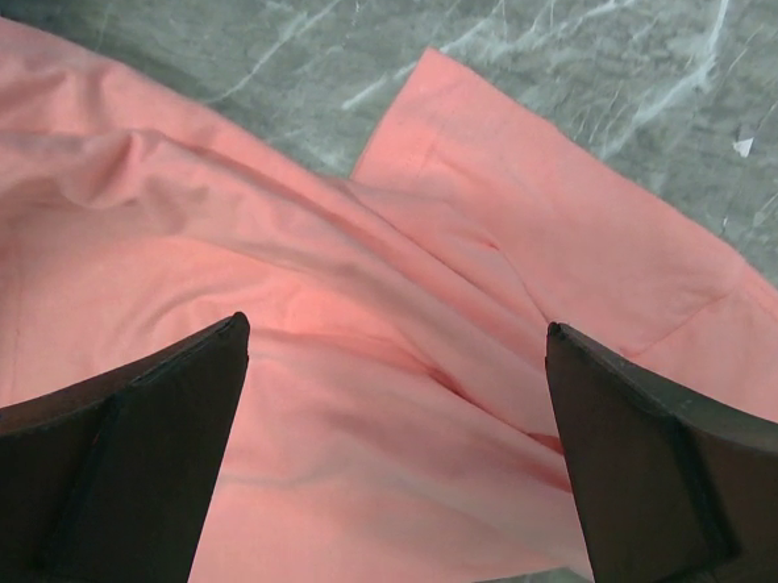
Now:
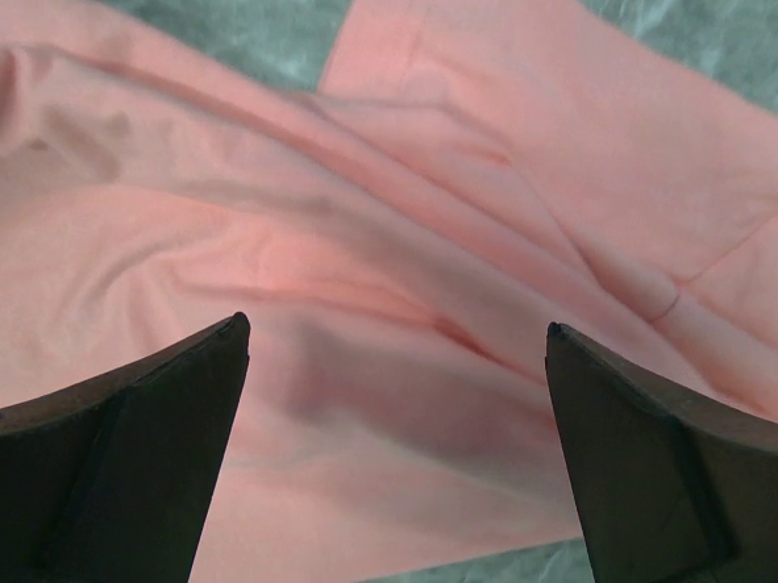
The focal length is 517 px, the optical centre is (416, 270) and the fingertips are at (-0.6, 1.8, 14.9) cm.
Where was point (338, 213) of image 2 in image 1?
[360, 276]
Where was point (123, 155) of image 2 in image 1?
[193, 216]
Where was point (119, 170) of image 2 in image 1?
[185, 226]
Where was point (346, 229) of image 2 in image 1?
[365, 290]
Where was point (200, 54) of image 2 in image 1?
[262, 143]
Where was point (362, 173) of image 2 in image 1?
[382, 246]
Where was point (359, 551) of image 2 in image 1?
[347, 570]
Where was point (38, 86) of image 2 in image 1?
[146, 161]
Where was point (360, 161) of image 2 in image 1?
[381, 237]
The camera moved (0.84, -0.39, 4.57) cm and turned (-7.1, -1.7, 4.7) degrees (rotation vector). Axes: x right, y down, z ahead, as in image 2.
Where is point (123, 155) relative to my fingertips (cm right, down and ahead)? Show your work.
In image 1: (193, 216)
Lens distortion: small
With the camera's turn undone = (193, 216) rotated by (7.1, 1.7, -4.7) degrees = (201, 169)
Parallax in x = 201 - 123 = 78 px
Pixels from centre = 201 - 416 = -215 px
Depth = (focal length × move right - pixels from centre × move ahead) / parallax = (517 × 0.84 - (-215) × 4.57) / 78 = (434.28 - (-982.55)) / 78 = 1416.83 / 78 = 18.2 cm
Right of the camera ≈ -10.5 cm
Down from the camera ≈ -4.1 cm
Offset = (right, down, depth) - fingertips = (-10.5, -4.1, 18.2) - (-0.6, 1.8, 14.9) = (-9.9, -5.9, 3.3) cm
Between the fingers? no
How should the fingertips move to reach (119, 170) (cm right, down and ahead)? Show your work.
In image 1: (185, 226)
Lens distortion: small
With the camera's turn undone = (185, 226) rotated by (7.1, 1.7, -4.7) degrees = (194, 180)
Parallax in x = 194 - 119 = 75 px
Pixels from centre = 194 - 416 = -222 px
Depth = (focal length × move right - pixels from centre × move ahead) / parallax = (517 × 0.84 - (-222) × 4.57) / 75 = (434.28 - (-1014.54)) / 75 = 1448.82 / 75 = 19.3 cm
Right of the camera ≈ -11.3 cm
Down from the camera ≈ -3.8 cm
Offset = (right, down, depth) - fingertips = (-11.3, -3.8, 19.3) - (-0.6, 1.8, 14.9) = (-10.7, -5.6, 4.4) cm
Between the fingers? no
